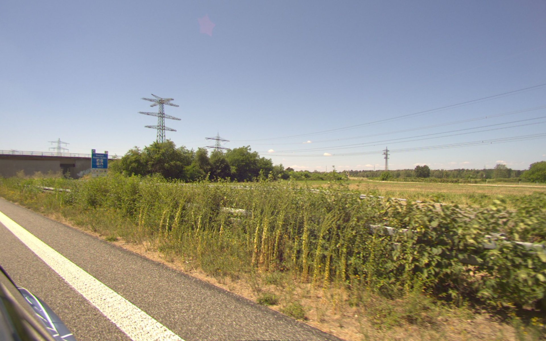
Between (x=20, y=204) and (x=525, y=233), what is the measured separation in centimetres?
1906

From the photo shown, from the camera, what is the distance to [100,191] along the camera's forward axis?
34.9 feet

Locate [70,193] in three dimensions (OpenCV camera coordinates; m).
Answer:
(-8.63, 1.02, 12.33)

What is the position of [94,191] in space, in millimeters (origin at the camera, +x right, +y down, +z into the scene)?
(-6193, 747, 10087)

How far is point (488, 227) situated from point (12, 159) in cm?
10711

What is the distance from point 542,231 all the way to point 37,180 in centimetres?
2493

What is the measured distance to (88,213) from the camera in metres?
10.6

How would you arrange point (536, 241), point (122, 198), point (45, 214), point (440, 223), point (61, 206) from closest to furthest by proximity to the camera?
point (536, 241) → point (440, 223) → point (122, 198) → point (45, 214) → point (61, 206)

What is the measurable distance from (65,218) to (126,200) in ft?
8.86

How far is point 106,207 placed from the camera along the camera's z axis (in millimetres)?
9333

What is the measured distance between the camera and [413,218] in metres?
3.44

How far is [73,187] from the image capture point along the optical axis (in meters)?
12.0

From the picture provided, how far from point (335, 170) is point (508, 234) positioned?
2.25 m

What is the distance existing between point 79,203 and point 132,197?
4213mm

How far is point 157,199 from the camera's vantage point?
7658 millimetres

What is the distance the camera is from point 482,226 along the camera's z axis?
2962 millimetres

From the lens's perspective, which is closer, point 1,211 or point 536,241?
point 536,241

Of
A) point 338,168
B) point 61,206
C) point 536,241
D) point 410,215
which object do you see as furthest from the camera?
point 61,206

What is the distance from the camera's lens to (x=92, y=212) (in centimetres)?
1081

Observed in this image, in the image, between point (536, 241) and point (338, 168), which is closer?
point (536, 241)

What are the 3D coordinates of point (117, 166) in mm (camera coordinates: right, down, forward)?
(-41193, -863, 77184)

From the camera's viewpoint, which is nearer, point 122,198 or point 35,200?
point 122,198

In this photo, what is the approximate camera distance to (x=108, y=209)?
929 cm
